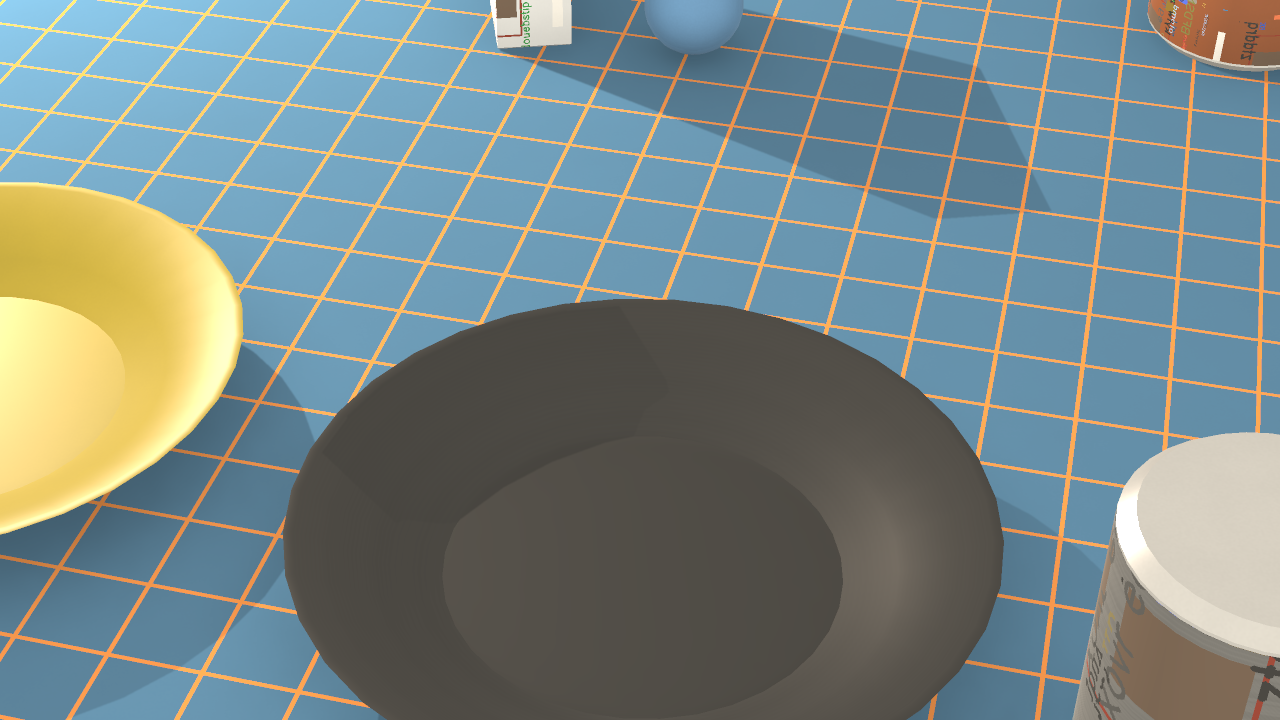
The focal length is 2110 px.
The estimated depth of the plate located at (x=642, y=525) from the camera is 634 millimeters.
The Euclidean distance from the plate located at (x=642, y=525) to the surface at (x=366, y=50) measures 304 millimeters.
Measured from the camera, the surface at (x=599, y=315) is 682 millimeters away.
